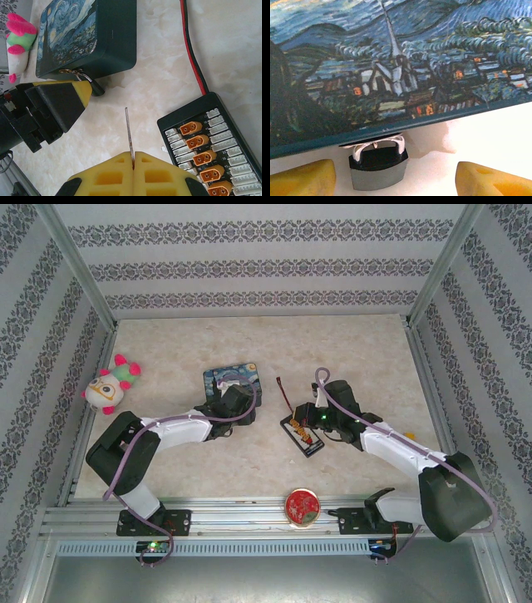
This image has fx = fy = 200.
The actual distance between the blue tin at pixel [402, 52] and the counter at pixel [497, 142] is close to twelve centimetres.
From the lens, the blue tin at pixel [402, 52] is about seven centimetres away.
Depth comparison of the counter at pixel [497, 142] and the spot at [515, 17]: the farther is the counter at pixel [497, 142].
